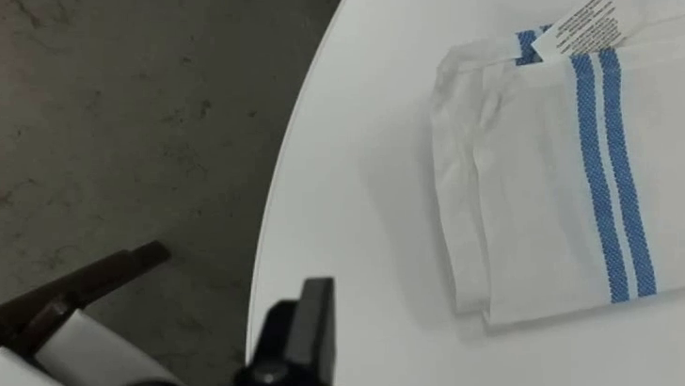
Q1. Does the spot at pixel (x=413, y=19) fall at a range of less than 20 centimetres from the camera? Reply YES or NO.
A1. NO.

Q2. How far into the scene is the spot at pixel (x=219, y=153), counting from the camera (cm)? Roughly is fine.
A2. 114 centimetres.

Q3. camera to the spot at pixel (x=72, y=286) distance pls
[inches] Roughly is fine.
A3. 30 inches.

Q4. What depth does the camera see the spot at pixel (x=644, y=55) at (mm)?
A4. 368 millimetres.

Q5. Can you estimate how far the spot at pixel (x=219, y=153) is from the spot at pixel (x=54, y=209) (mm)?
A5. 285 millimetres.

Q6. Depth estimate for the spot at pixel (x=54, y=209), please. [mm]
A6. 1157 millimetres.

